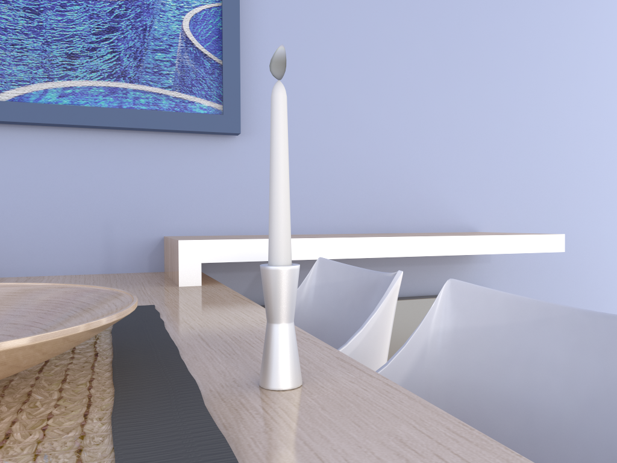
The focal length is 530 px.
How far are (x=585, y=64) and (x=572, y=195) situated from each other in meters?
0.61

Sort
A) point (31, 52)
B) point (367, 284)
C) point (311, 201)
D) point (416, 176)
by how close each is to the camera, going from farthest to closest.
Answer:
point (416, 176) > point (311, 201) > point (31, 52) > point (367, 284)

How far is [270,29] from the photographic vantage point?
1.95 metres

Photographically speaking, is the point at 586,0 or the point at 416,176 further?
the point at 586,0

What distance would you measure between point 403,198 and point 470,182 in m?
0.33

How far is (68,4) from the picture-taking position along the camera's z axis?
5.44ft

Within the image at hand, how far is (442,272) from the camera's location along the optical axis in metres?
2.21

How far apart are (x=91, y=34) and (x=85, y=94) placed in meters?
0.19

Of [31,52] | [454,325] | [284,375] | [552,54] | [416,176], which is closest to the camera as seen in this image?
[284,375]

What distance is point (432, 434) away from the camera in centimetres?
42

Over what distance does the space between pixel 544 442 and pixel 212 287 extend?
884 millimetres

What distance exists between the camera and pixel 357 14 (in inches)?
81.3

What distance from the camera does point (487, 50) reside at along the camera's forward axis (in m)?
2.27

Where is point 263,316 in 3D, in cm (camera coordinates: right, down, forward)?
(-8, 15, 95)

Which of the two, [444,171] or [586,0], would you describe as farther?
[586,0]

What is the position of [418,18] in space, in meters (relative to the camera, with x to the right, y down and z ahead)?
(0.44, -0.86, 2.15)

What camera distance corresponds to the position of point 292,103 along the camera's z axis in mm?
1980

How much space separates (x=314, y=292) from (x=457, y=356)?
61 centimetres

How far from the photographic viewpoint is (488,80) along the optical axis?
2272 mm

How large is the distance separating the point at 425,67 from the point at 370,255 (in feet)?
3.22

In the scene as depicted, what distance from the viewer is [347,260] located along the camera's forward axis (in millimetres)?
2063

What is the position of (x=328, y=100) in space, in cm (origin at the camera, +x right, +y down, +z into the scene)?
(7, -50, 203)

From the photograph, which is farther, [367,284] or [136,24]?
[136,24]
